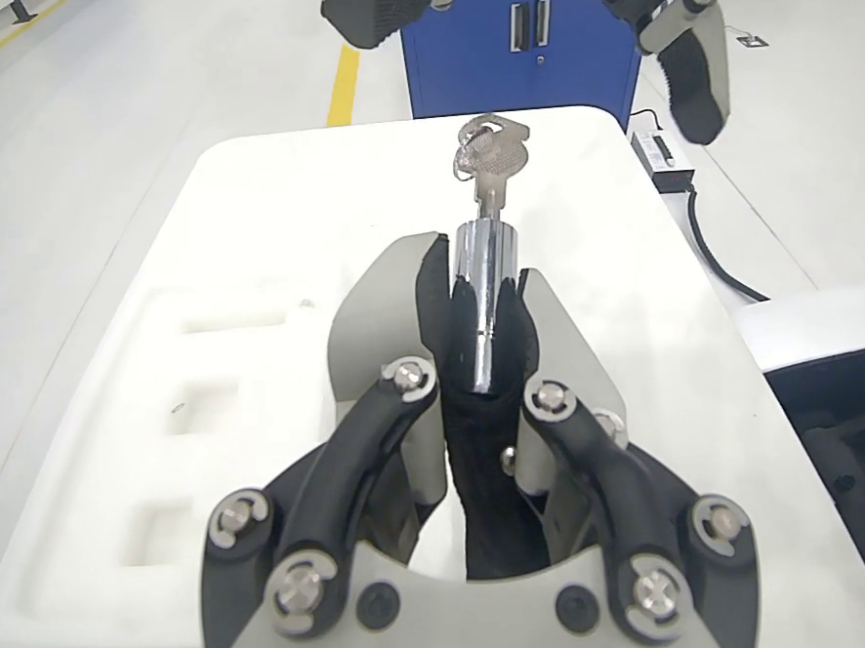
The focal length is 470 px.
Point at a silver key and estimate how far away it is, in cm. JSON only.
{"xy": [492, 153], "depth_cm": 14.5}
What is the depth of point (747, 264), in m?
1.326
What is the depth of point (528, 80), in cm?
122.4
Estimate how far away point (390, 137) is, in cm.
66.2
